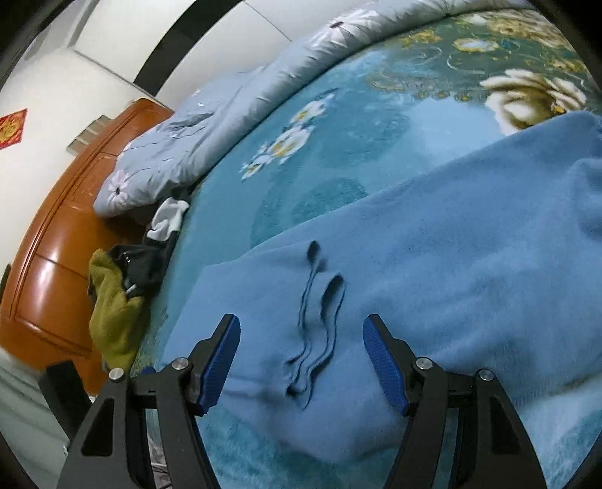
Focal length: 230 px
the spot at pixel (x=256, y=370) depth (cm) = 14.9
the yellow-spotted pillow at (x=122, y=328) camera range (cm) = Not in the image
depth of the spot at pixel (x=380, y=219) (cm) = 14.2
